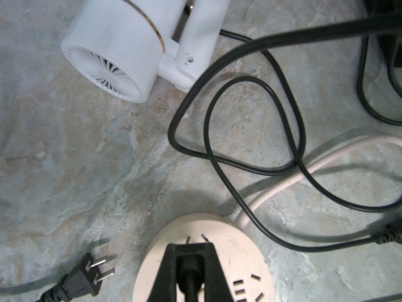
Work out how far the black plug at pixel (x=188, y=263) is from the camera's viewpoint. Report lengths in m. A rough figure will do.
~0.07 meters
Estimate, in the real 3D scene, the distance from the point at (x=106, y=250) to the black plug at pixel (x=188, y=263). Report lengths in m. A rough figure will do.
~0.11 meters
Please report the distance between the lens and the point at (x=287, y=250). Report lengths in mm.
~167 millimeters
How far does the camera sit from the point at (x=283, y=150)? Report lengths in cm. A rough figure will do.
~18 centimeters
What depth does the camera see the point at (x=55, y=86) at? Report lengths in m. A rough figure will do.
~0.16 meters
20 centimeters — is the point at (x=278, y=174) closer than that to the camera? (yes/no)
yes
